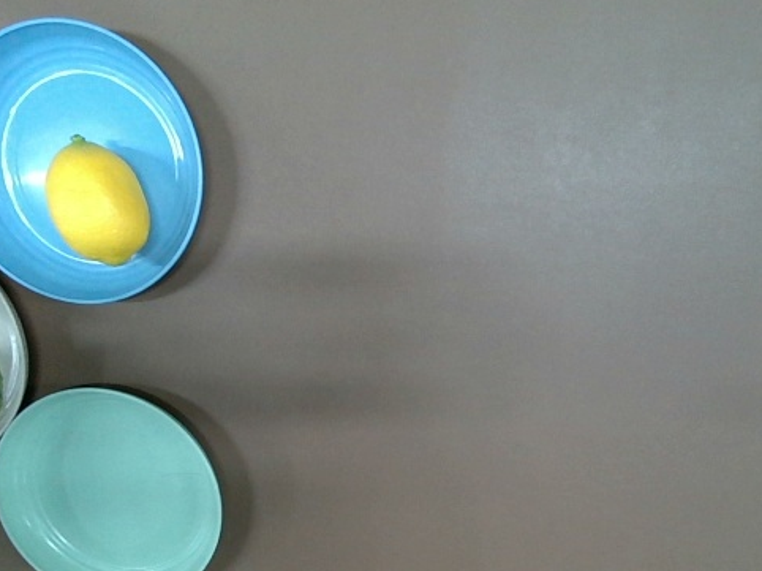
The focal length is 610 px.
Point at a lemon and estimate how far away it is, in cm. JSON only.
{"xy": [95, 198], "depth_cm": 40.9}
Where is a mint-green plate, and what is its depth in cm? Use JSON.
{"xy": [106, 494], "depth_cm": 52.5}
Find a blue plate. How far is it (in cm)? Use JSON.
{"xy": [51, 79], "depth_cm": 44.6}
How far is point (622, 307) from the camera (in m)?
0.462
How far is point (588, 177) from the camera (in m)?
0.441
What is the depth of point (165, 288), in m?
0.485
